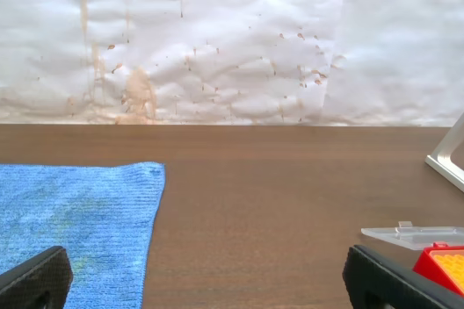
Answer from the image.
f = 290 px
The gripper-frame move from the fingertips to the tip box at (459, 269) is 21.2 cm right, 11.6 cm down and 11.6 cm forward.
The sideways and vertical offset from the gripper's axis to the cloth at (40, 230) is 20.2 cm left and 15.3 cm down.
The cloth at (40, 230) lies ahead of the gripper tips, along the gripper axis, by 18.1 cm.
